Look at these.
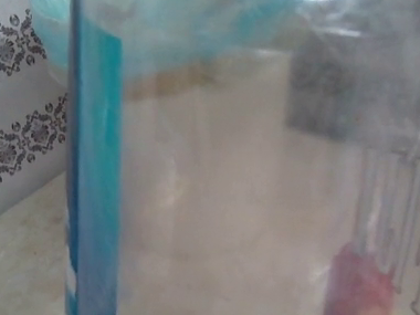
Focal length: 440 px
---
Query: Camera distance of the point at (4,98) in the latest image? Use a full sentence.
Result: The estimated depth of the point at (4,98) in the latest image from the camera is 0.622 m.
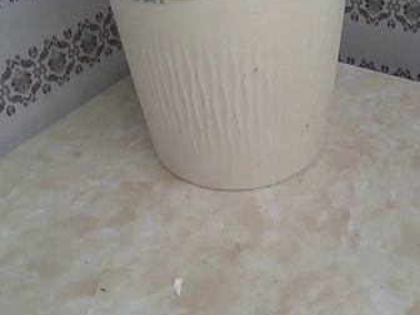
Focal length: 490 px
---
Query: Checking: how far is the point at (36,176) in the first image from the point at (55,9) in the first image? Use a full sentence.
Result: The straight-line distance between the point at (36,176) in the first image and the point at (55,9) in the first image is 0.309 m.
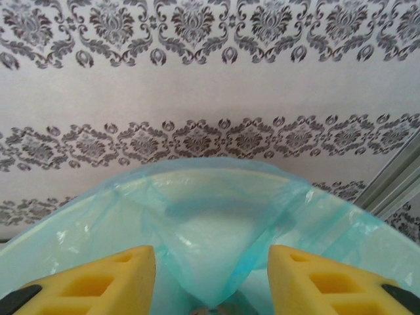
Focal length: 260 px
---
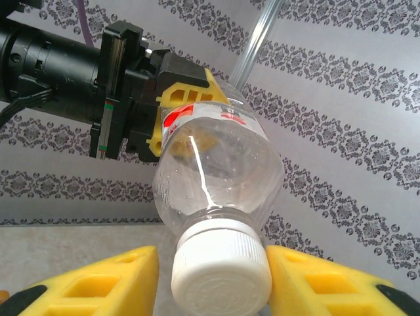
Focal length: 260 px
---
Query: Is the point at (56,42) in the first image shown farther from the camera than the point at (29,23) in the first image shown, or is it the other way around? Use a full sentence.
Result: Given the point at (56,42) in the first image shown and the point at (29,23) in the first image shown, the farther one from the lens is the point at (29,23) in the first image shown.
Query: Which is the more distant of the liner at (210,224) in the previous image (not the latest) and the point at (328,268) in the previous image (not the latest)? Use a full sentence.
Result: Between the liner at (210,224) in the previous image (not the latest) and the point at (328,268) in the previous image (not the latest), the object deeper in the scene is the liner at (210,224) in the previous image (not the latest).
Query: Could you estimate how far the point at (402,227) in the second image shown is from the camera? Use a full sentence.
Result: From where the picture was taken, the point at (402,227) in the second image shown is about 0.483 m away.
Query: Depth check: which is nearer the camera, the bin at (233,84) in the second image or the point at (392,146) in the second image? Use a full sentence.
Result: Between the bin at (233,84) in the second image and the point at (392,146) in the second image, the lens is nearest to the bin at (233,84) in the second image.
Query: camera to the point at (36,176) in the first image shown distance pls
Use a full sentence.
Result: The camera sees the point at (36,176) in the first image shown at a depth of 0.695 m.
